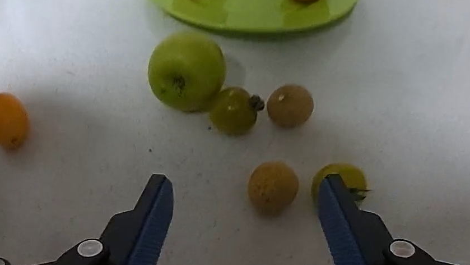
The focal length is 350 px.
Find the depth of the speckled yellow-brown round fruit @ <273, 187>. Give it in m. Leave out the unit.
0.169

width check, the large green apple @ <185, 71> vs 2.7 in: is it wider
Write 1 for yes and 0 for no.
0

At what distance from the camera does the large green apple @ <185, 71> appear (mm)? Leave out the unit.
201

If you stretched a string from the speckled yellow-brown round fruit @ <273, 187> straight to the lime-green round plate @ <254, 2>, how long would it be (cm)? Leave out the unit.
19.7

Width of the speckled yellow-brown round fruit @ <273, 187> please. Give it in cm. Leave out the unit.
2.7

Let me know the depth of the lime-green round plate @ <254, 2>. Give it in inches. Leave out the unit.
12.4

